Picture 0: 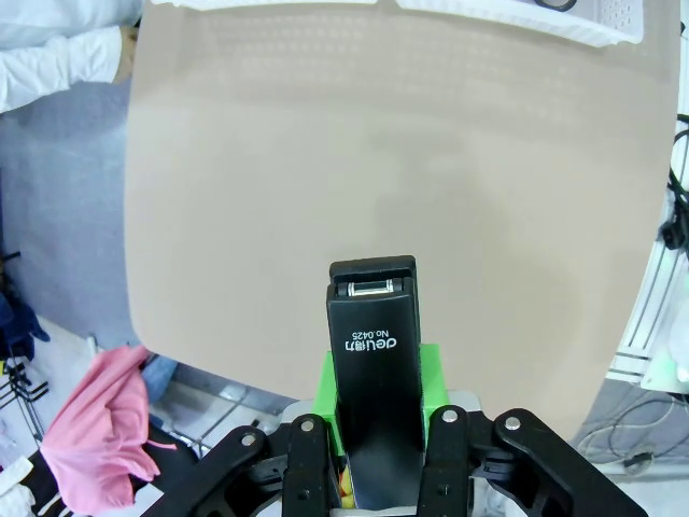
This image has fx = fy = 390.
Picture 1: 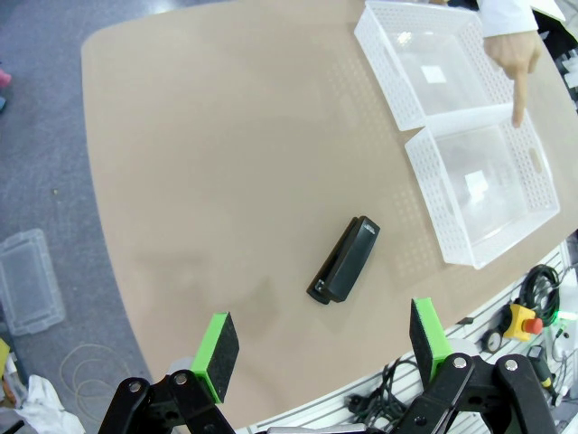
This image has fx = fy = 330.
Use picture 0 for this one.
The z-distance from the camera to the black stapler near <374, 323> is 12 cm.
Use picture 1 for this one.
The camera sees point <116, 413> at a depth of 8 cm.
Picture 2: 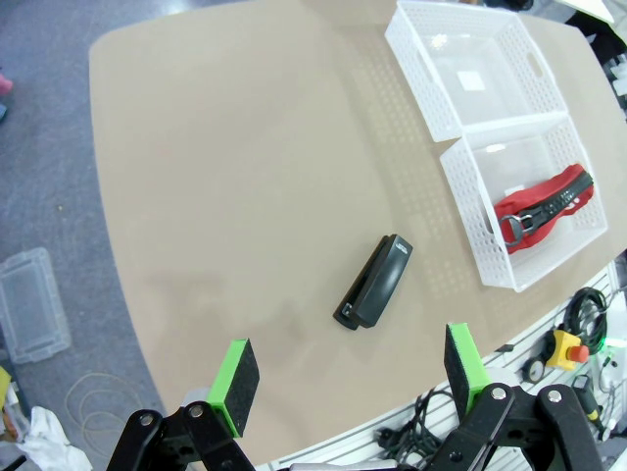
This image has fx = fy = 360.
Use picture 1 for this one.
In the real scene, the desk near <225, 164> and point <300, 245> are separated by 14 cm, point to point.
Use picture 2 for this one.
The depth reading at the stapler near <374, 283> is 38 cm.
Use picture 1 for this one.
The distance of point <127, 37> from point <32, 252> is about 110 cm.
